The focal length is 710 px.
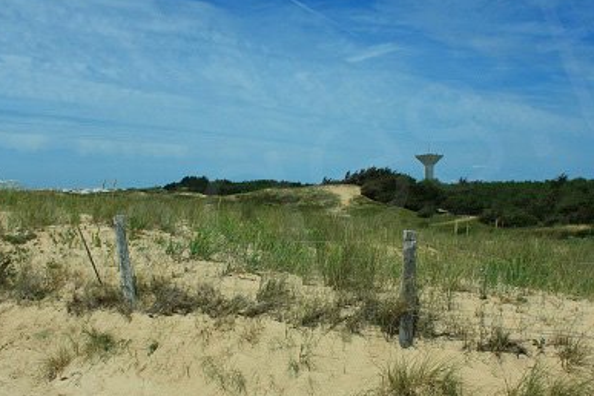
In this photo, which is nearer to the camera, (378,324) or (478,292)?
(378,324)

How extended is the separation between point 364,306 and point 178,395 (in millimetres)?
2481

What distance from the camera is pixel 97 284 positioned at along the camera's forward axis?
35.1 ft

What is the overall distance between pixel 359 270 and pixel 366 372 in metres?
2.25

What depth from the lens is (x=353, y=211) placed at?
26048 mm

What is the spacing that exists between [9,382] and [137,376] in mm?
1787

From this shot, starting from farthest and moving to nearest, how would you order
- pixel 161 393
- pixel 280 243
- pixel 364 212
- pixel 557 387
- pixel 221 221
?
pixel 364 212 → pixel 221 221 → pixel 280 243 → pixel 161 393 → pixel 557 387

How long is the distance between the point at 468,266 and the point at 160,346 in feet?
16.5

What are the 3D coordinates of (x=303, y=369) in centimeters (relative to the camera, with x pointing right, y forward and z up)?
(8, 820, -197)

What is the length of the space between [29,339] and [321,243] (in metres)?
4.51

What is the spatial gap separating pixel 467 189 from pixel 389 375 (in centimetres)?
3068

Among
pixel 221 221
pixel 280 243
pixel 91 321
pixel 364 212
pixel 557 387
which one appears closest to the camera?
pixel 557 387

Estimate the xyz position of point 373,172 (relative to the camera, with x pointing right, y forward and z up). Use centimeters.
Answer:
(387, 3556, 127)

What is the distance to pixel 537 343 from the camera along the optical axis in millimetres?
8327

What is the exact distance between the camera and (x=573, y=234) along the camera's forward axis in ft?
88.9

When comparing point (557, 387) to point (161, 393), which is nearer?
point (557, 387)

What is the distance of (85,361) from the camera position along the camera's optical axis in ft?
30.2

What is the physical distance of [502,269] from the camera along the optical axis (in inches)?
449

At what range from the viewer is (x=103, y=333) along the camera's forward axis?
9.48 metres

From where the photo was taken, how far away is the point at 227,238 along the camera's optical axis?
12788mm

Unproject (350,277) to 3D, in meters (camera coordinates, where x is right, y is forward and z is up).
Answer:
(0.76, 10.00, -1.12)

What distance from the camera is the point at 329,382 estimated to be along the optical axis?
26.2ft

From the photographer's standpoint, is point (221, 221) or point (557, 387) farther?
point (221, 221)
